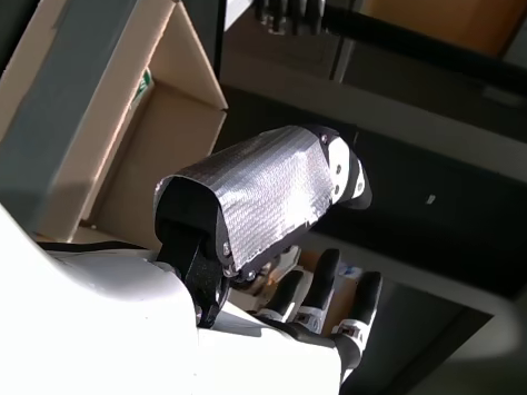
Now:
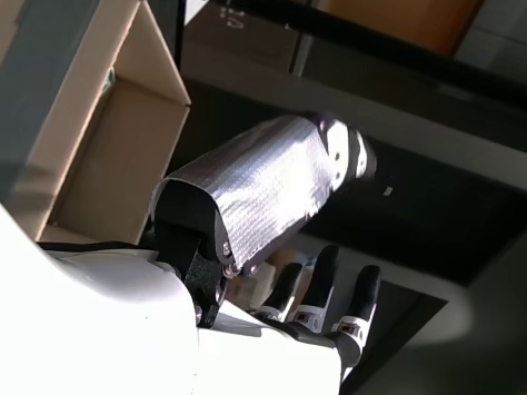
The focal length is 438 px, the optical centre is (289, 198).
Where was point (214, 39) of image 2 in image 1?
[255, 46]
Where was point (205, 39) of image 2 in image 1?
[246, 46]
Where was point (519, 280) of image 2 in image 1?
out of view
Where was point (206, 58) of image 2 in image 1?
[247, 65]
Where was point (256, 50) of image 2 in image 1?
[297, 57]
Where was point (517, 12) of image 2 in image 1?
out of view
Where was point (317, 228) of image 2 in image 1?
[355, 236]
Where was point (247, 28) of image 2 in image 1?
[288, 34]
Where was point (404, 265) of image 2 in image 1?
[446, 276]
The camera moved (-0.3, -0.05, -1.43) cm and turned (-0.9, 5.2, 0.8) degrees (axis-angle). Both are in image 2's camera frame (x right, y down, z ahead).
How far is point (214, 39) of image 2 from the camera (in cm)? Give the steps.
Same point in image 1: (255, 46)
Lens distortion: small
With the camera's turn undone = (255, 46) rotated by (0.9, -5.2, -0.8) degrees = (212, 37)
Parallax in x = 212 − 214 = -2 px, too small to triangulate
Estimated depth ≈ 217.6 cm
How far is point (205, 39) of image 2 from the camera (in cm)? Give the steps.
Same point in image 1: (246, 46)
Lens distortion: small
With the camera's turn undone = (246, 46) rotated by (0.9, -5.2, -0.8) degrees = (203, 37)
Parallax in x = 203 − 205 = -2 px, too small to triangulate
Estimated depth ≈ 218.5 cm
